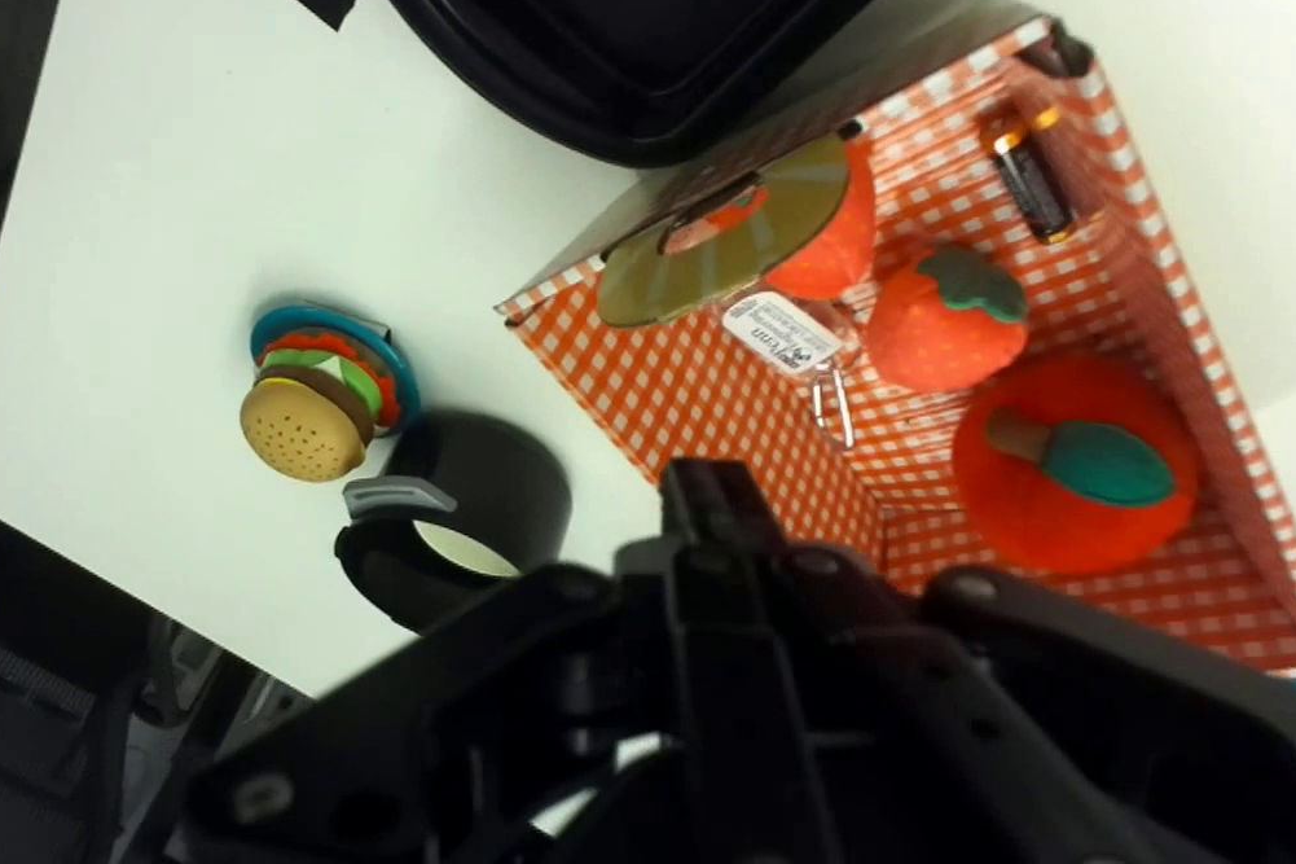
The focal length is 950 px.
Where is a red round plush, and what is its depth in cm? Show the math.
Pixel: (1057, 531)
Endpoints: (1052, 358), (1100, 571)
Apparent size = √((1100 - 1052)² + (571 - 358)²) = 218 px
Actual size ≈ 8.3 cm
Distance = focal length × actual size / apparent size = 950 × 8.3 / 218 = 36.2 cm
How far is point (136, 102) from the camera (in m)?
0.433
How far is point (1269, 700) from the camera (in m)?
0.099
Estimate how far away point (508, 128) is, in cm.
38.7
